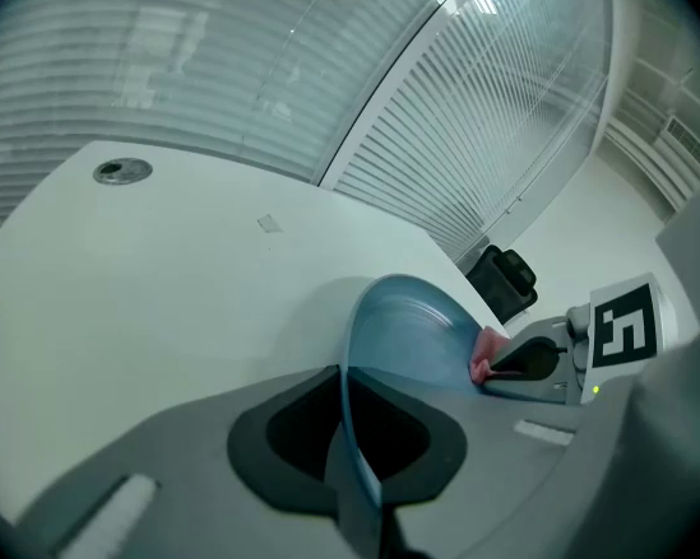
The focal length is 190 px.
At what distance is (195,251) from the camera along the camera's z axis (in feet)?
0.384

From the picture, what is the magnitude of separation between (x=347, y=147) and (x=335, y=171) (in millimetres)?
51

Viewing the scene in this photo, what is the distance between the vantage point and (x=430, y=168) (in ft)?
1.498

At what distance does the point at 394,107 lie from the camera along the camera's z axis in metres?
0.290

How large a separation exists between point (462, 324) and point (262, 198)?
294 mm

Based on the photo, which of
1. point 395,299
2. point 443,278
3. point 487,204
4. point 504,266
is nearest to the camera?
point 395,299

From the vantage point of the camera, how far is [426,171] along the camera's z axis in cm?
45.8

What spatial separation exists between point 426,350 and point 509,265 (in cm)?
139.0

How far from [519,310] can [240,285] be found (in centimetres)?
154.3

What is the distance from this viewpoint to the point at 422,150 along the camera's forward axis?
40.0 cm

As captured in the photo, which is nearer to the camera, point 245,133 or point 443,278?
point 245,133

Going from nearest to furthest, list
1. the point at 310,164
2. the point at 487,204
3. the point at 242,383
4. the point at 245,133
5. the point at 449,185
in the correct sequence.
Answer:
1. the point at 242,383
2. the point at 245,133
3. the point at 310,164
4. the point at 449,185
5. the point at 487,204

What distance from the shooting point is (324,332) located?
0.140 m

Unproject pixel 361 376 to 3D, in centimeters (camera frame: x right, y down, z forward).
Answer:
(0.6, 5.2, 9.7)

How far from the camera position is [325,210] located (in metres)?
0.281

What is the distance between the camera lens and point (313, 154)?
31.6 centimetres

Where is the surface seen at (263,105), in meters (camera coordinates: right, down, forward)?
(-0.128, -0.265, 0.212)

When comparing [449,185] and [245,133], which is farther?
[449,185]

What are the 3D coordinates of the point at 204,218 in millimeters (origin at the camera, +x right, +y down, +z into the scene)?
(-128, -54, 140)

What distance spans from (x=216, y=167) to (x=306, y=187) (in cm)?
14.7

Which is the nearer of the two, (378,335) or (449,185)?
(378,335)

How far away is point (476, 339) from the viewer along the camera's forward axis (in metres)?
0.211

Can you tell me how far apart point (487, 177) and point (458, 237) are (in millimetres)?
327
